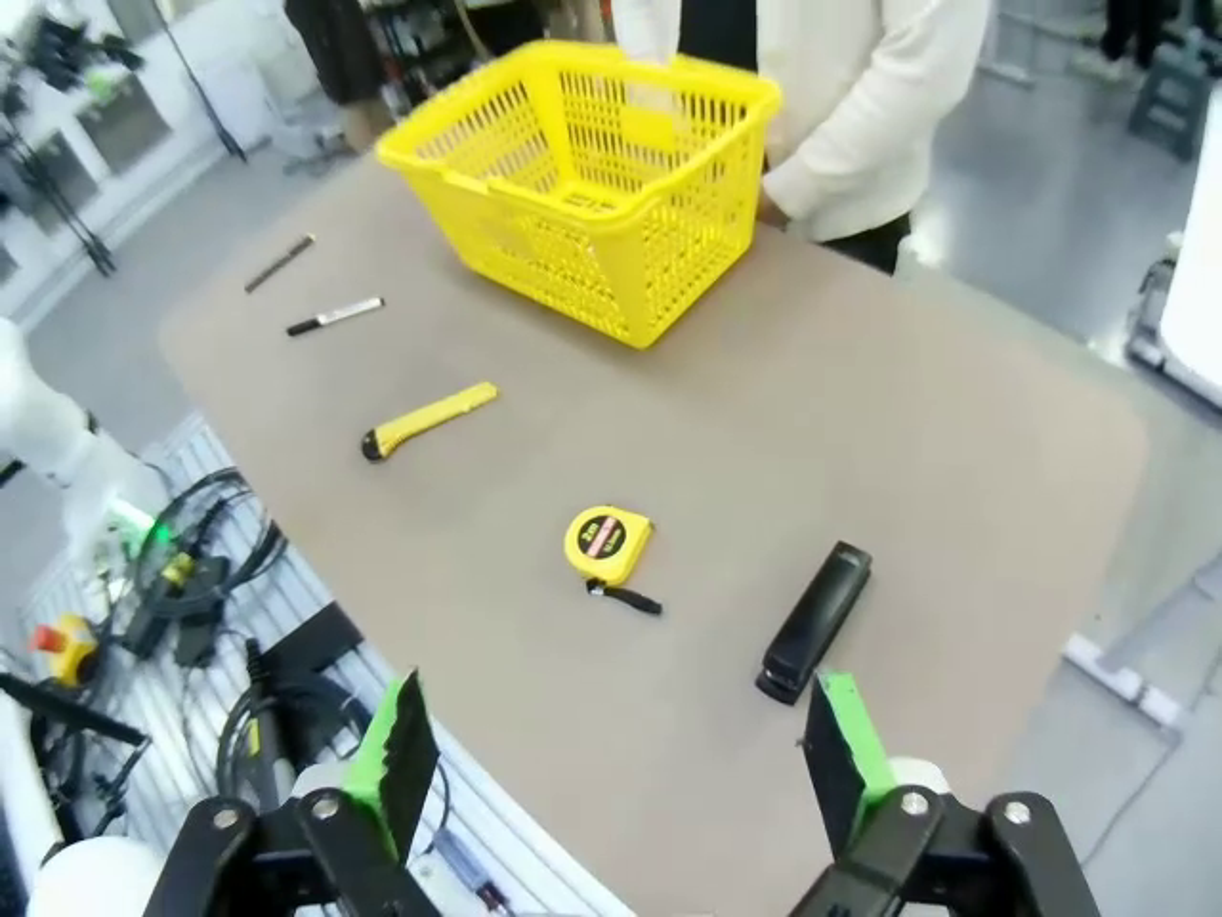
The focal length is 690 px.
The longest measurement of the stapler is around 0.12 m.
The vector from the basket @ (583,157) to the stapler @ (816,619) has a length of 0.62 m.
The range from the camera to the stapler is 0.45 m.
